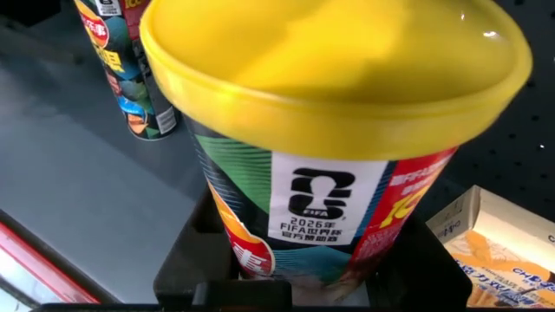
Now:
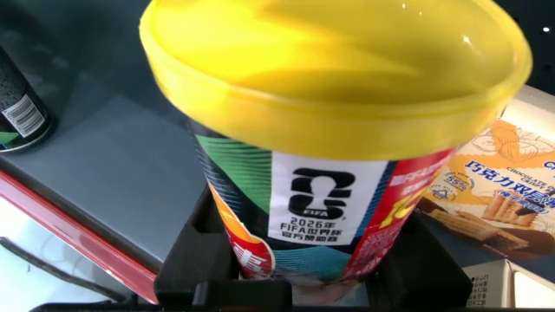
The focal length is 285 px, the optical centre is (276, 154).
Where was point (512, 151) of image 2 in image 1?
[484, 255]
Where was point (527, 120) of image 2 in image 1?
[494, 233]
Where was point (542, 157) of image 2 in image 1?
[509, 263]
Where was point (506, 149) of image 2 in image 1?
[480, 253]
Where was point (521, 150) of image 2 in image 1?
[492, 255]
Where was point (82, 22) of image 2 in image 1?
[104, 93]
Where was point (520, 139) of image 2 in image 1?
[490, 247]
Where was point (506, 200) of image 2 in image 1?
[485, 292]
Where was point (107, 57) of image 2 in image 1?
[124, 128]
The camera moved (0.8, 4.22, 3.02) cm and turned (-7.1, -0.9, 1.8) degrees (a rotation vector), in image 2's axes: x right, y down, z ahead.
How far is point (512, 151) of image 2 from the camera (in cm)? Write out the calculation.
In image 1: (484, 255)
Lens distortion: small
Corrected for the turn = (484, 255) rotated by (7.1, 0.9, -1.8) degrees = (486, 211)
Parallax in y = 211 - 151 = 60 px
Pixels from centre = 211 - 154 = 57 px
Depth = (focal length · move down - pixels from centre · move ahead) / parallax = (285 · 4.22 - 57 · 3.02) / 60 = (1202.7 - 172.14) / 60 = 1030.56 / 60 = 17.2 cm
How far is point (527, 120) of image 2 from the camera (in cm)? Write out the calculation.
In image 1: (494, 233)
Lens distortion: small
Corrected for the turn = (494, 233) rotated by (7.1, 0.9, -1.8) degrees = (497, 190)
Parallax in y = 190 - 120 = 70 px
Pixels from centre = 190 - 154 = 36 px
Depth = (focal length · move down - pixels from centre · move ahead) / parallax = (285 · 4.22 - 36 · 3.02) / 70 = (1202.7 - 108.72) / 70 = 1093.98 / 70 = 15.6 cm
